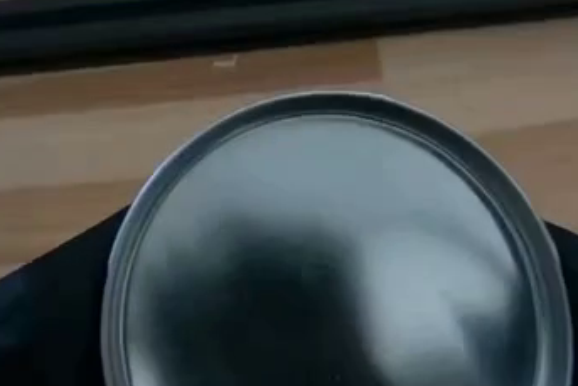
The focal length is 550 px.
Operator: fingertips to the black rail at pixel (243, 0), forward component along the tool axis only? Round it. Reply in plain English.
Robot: Only counting the approach direction, the black rail at pixel (243, 0) is forward of the fingertip plane by 10 centimetres.
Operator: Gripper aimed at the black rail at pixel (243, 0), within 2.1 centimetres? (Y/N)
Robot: N
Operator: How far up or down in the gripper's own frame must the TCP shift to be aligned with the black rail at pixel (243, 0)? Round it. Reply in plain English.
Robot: In gripper coordinates, the vertical correction needed to align with the black rail at pixel (243, 0) is 4 centimetres up.
